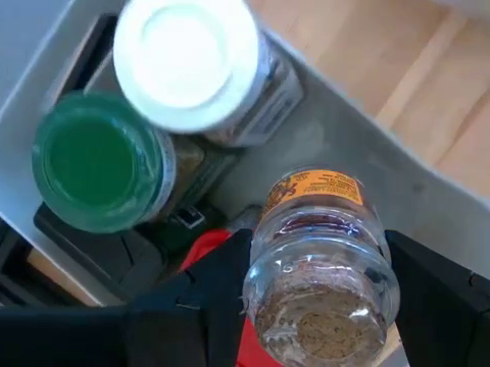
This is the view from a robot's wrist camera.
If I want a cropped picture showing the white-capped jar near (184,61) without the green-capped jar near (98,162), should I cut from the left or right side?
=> Left
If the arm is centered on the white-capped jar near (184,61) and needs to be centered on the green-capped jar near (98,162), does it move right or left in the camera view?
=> Left
